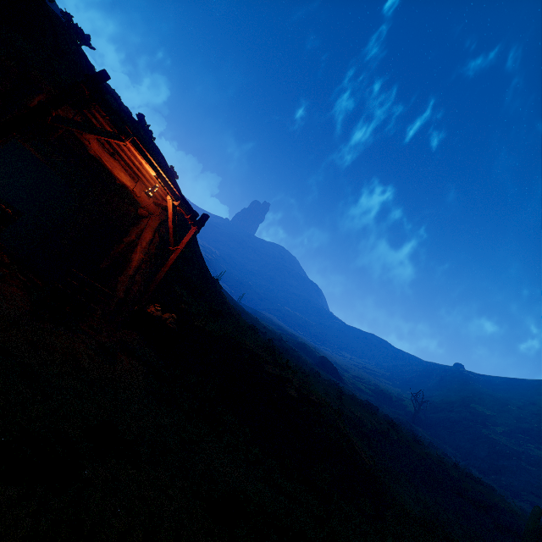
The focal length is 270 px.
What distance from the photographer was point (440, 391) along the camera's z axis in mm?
65875

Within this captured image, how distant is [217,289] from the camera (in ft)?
52.2

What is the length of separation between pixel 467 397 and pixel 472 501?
5477 centimetres

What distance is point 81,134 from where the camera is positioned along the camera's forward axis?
7.95 meters

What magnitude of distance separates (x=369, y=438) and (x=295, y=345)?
143 ft

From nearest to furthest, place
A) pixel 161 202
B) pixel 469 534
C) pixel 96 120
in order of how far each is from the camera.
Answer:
pixel 96 120 < pixel 161 202 < pixel 469 534

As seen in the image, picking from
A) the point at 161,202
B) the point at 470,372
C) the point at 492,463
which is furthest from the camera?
the point at 470,372

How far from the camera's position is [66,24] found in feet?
34.8

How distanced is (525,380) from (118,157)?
333 ft

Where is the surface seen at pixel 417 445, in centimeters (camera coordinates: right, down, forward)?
(1156, 1369, 2131)

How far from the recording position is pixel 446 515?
14664 mm

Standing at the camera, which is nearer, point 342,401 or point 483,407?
point 342,401

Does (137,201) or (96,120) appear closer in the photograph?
(96,120)

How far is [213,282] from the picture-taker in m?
16.0

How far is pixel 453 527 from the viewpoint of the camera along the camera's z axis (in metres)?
13.5

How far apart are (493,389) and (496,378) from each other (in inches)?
314

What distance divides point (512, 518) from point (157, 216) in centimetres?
2631

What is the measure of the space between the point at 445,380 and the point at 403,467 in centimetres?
6992

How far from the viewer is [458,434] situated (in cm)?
4494

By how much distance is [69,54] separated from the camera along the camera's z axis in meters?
9.33

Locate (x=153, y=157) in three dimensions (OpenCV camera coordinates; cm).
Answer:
(-341, -331, 788)

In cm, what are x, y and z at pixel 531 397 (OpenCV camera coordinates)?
(6180, 3005, 6431)

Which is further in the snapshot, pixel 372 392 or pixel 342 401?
pixel 372 392
